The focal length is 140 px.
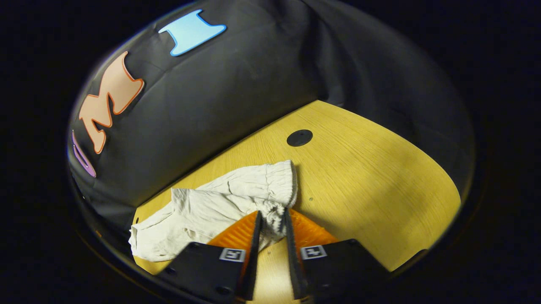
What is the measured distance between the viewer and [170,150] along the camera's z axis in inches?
13.36

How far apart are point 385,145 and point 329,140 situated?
0.115m

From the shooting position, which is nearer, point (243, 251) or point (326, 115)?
point (243, 251)

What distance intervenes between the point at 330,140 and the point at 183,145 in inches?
15.49

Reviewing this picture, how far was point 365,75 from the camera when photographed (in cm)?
30.5

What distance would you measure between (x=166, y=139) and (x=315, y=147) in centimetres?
40.4

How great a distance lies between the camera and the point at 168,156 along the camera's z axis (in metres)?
0.348

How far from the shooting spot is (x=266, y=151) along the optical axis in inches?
12.41

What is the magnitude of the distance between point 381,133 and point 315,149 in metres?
0.146

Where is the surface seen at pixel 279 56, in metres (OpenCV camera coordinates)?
(0.024, -0.302, 0.271)

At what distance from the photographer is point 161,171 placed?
14.52 inches

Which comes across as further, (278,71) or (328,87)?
(328,87)

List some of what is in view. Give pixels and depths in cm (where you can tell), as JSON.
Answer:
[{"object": "trousers", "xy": [211, 207], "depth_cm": 19.3}, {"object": "gathered elastic waist", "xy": [279, 177]}]

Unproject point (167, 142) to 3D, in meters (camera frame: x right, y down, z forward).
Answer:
(-0.312, -0.047, 0.321)

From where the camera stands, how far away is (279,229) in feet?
0.386

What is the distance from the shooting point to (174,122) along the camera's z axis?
299 millimetres

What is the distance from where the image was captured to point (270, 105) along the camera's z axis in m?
0.362

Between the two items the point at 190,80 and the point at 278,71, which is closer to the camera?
the point at 190,80
